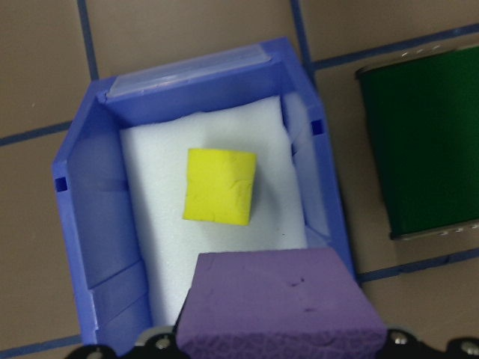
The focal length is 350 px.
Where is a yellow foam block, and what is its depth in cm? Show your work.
Pixel: (220, 173)
Opposite edges: (215, 221), (223, 149)
Size in pixels = sqrt((223 - 215)^2 + (221 - 149)^2) = 72 px
Real size: about 6.3 cm
Depth = focal length * real size / size in pixels = 350 * 6.3 / 72 = 30.6 cm
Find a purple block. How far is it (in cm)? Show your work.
Pixel: (277, 304)
Opposite edges: (185, 303), (370, 303)
Size in pixels = 370 - 185 = 185 px
Real size: about 6.7 cm
Depth = focal length * real size / size in pixels = 350 * 6.7 / 185 = 12.7 cm
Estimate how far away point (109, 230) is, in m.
0.308
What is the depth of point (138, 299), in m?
0.336
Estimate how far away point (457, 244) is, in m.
0.373
